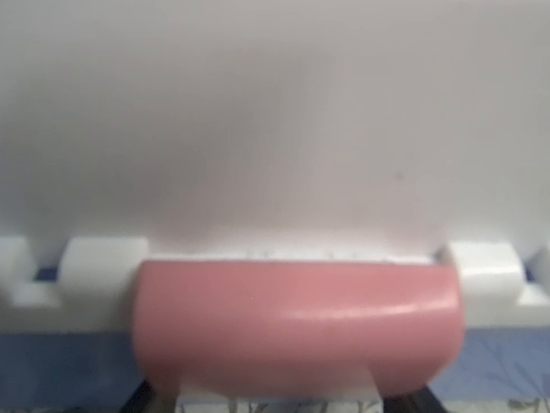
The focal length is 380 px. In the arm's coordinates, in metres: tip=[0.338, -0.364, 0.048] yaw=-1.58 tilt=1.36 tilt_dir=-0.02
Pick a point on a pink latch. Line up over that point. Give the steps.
Pink latch: pixel (239, 327)
Where the gripper would land: (276, 382)
Offset right in the picture: about -0.008 m
Offset up in the picture: about -0.012 m (measured parallel to the ground, though from here the point appears above the landing spot)
Picture right, in the arm's axes = (cos(yaw), sin(yaw)) = (cos(-1.58), sin(-1.58)) = (-0.009, -1.000)
Picture up, in the arm's axes = (-sin(yaw), cos(yaw)) = (1.000, -0.009)
Move = offset right * picture right + offset up * picture up = -0.008 * (-0.009, -1.000) + (-0.012) * (1.000, -0.009) = (-0.012, 0.008) m
Target = tip + move = (0.338, -0.364) + (-0.012, 0.008) = (0.326, -0.356) m
Distance to move = sqrt((-0.012)^2 + 0.008^2) = 0.014 m
Lined up before the move (within 0.02 m)? 0.014 < 0.02, so yes
